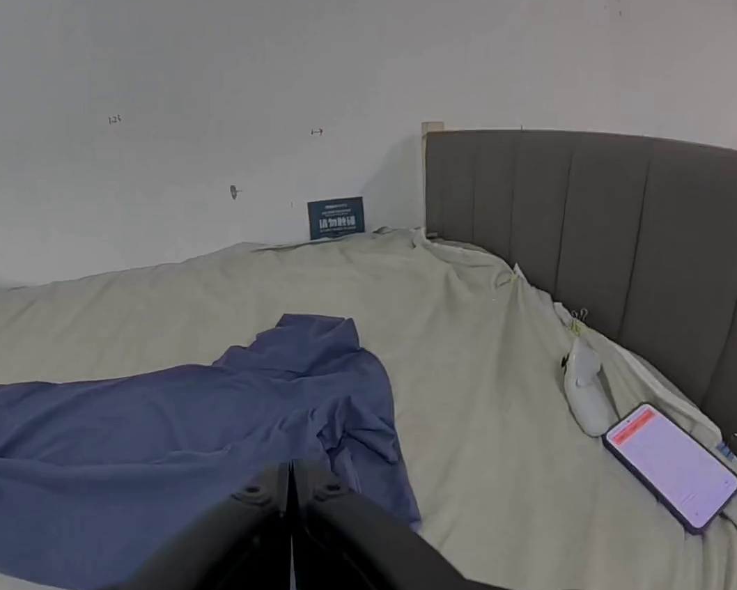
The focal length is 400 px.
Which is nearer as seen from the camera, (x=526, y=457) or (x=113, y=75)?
(x=526, y=457)

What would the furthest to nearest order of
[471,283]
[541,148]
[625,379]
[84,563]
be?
[471,283] → [541,148] → [625,379] → [84,563]

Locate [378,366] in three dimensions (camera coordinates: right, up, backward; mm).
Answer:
(14, -92, -511)

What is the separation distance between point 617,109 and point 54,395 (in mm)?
2026

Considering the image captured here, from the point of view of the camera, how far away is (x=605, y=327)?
1.713ft

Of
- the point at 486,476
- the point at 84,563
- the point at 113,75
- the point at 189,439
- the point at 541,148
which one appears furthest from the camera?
the point at 113,75

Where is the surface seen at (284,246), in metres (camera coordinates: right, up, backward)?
(-0.243, 0.143, -1.132)

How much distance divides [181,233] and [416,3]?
106.5cm

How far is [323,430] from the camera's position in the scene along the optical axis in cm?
39.5

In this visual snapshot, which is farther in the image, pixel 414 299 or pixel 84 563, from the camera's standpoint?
pixel 414 299

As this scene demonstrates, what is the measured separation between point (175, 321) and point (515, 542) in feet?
2.098

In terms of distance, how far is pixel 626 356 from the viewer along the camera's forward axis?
1.481 ft

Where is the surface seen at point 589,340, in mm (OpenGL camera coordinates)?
(310, -62, -502)

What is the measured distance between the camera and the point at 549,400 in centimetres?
44.4

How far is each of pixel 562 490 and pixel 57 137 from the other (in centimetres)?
142.8

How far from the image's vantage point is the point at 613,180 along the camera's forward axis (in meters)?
0.474

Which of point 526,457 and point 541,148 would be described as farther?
point 541,148

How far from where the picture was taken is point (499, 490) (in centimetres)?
33.4

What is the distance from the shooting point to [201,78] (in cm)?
97.3

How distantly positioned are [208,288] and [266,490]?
31.68 inches

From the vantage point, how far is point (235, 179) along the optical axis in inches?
43.67

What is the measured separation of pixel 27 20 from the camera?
707mm

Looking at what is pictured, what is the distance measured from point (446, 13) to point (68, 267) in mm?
1512
